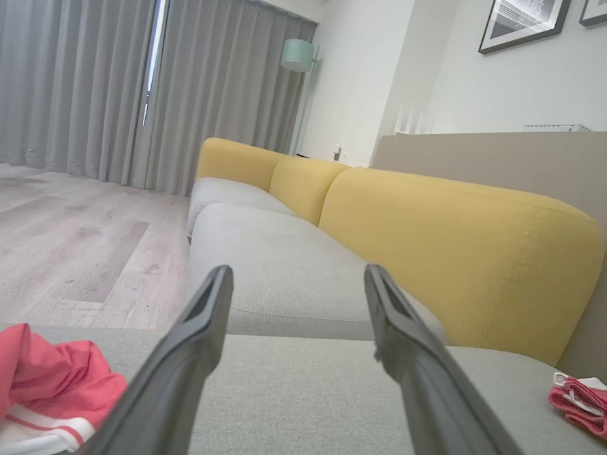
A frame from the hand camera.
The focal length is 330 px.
**Question:** i need the depth for the yellow backrest seen at <459, 261>
In m, please. A rough figure will do. Not visible? Then just say "None".
**Answer:** 0.8 metres

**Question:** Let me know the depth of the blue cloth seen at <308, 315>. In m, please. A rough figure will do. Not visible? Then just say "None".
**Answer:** None

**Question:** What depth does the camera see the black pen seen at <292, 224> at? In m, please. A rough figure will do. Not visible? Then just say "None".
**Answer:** None

